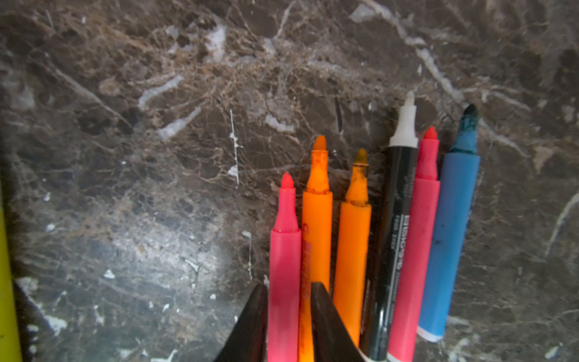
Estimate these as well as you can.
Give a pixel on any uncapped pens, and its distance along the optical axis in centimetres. <391, 235>, 10.2 centimetres
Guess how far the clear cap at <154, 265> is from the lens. Not found.
